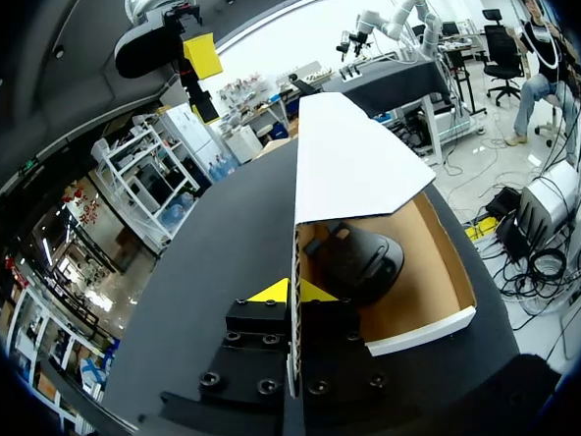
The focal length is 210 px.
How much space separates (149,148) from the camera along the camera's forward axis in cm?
279.7

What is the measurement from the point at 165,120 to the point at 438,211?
4517mm

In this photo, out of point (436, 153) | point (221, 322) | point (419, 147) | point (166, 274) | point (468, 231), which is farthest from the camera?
point (419, 147)

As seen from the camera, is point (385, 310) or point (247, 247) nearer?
point (385, 310)

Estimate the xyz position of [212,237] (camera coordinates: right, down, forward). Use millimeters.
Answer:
(-174, 44, 441)

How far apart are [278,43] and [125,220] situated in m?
4.646

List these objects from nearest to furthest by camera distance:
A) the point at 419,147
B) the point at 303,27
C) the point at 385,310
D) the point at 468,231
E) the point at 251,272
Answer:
the point at 385,310, the point at 251,272, the point at 468,231, the point at 419,147, the point at 303,27

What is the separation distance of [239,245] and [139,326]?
0.321 m

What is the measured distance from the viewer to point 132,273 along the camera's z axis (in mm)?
3186

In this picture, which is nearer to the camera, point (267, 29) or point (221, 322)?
point (221, 322)

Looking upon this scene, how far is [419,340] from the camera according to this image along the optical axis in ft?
0.352

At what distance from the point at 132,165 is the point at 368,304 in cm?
346.3

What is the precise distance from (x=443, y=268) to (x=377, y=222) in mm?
94

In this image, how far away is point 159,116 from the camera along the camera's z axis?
318.6 cm

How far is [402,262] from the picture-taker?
162mm

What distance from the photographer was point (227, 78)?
3979 mm

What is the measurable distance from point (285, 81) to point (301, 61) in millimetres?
627

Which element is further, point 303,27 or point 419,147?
point 303,27

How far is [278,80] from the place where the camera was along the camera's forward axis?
393.3 cm

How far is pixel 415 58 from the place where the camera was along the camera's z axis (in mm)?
1111

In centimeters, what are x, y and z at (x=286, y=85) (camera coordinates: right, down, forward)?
(-10.8, -291.8, 393.0)

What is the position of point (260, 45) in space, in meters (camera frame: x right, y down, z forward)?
(-0.694, -3.833, 3.421)

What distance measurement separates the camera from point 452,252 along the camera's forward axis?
0.131 m
